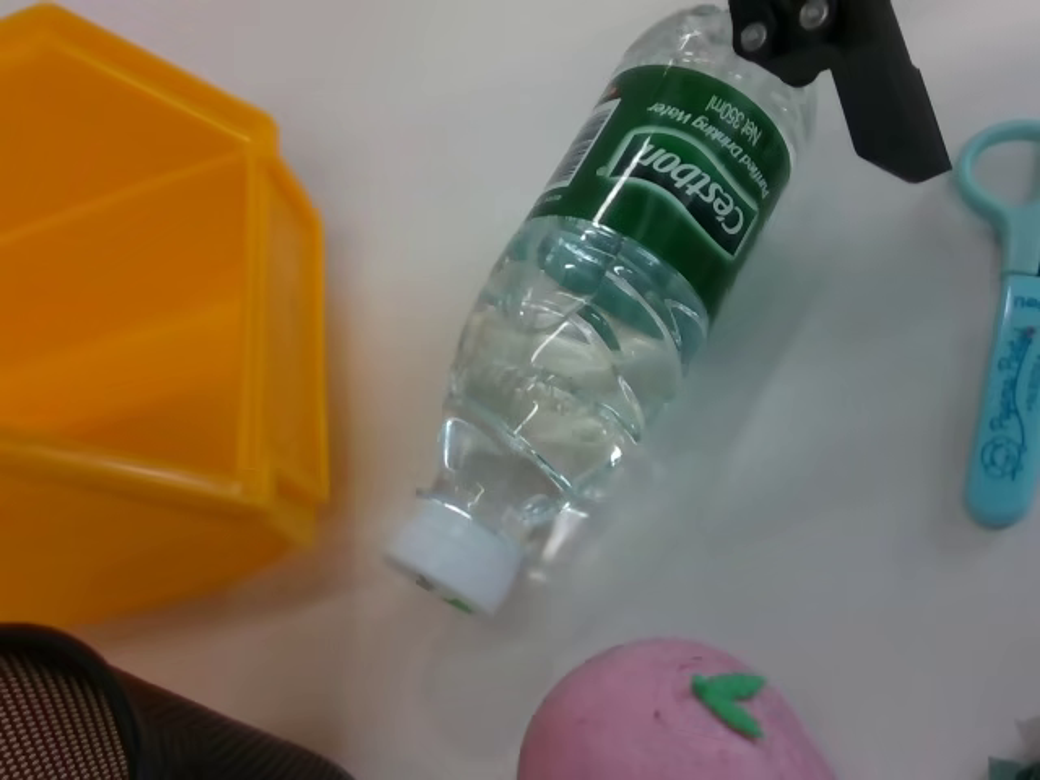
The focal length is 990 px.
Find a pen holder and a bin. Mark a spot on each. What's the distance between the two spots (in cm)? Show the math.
Pen holder: pixel (98, 715), depth: about 18.0 cm
Bin: pixel (148, 374), depth: about 35.7 cm
Gap in the image plane: about 8.5 cm
Depth gap = 35.7 - 18.0 = 17.7 cm
Straight-line distance = sqrt(gap in the image plane^2 + depth gap^2) = sqrt(8.5^2 + 17.7^2) = 19.6 cm
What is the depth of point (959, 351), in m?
0.268
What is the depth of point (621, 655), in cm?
21.1
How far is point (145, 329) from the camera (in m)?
0.362
